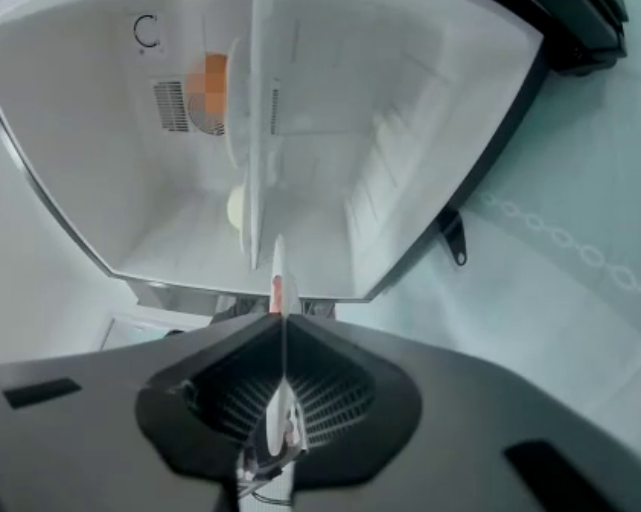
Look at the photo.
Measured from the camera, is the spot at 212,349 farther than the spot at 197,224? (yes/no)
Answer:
no
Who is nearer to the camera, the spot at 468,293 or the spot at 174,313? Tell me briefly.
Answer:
The spot at 468,293, I think.
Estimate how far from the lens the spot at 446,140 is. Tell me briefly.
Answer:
Estimated at 172 mm.
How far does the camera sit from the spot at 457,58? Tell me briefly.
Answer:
Roughly 135 mm from the viewpoint.
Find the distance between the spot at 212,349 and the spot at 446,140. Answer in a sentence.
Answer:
I get 217 mm.
